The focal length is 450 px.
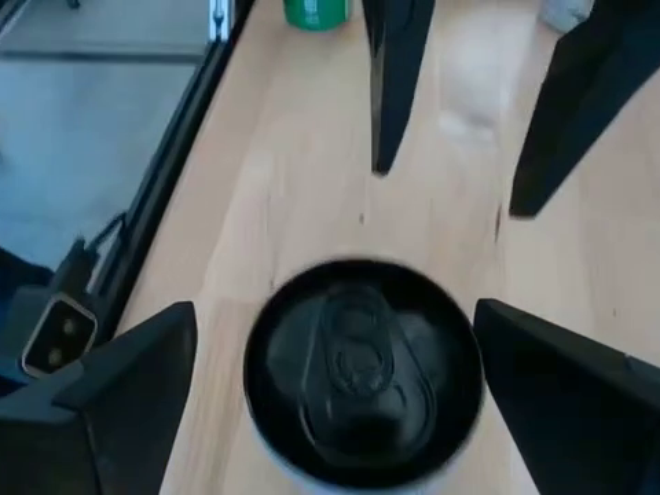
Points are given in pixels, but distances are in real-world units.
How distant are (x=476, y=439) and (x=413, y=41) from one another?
196 millimetres

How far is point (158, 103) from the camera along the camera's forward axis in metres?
1.490

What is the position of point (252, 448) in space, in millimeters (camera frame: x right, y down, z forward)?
(-42, 108, 236)

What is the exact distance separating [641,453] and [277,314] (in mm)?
74

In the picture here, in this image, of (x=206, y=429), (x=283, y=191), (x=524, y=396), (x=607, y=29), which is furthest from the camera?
(x=283, y=191)

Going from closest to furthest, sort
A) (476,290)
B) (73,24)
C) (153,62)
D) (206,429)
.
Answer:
(206,429), (476,290), (153,62), (73,24)

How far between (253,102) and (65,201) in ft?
3.853

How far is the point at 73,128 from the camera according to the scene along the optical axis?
4.803 feet

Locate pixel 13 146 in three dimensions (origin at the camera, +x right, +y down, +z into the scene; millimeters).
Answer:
(-1090, -348, 1445)

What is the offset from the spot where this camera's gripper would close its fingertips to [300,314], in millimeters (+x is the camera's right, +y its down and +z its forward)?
(-9, -2, 1)

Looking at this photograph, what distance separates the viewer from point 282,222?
31.2 centimetres

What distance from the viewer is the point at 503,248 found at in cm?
29.0

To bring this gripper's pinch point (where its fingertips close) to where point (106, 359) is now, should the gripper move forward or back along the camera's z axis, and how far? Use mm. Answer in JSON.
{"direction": "back", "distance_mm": 39}

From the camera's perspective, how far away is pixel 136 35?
5.646 ft

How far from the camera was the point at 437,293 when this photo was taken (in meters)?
0.111

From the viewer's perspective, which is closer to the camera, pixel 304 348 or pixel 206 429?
pixel 304 348

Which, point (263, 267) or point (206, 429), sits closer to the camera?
point (206, 429)

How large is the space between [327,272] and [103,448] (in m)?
0.066

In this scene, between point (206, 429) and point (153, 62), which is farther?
point (153, 62)

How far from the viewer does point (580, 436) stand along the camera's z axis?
0.076 metres

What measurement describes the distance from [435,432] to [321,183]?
0.811 ft

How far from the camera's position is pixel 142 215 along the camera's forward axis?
12.55 inches

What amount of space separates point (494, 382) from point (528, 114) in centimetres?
30.2

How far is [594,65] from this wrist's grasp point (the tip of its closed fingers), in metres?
0.101

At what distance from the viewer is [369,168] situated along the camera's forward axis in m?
0.331

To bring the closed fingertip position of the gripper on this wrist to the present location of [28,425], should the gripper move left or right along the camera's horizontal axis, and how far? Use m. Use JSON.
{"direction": "left", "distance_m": 0.035}

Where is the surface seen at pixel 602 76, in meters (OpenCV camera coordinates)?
(0.074, -0.047, 0.127)
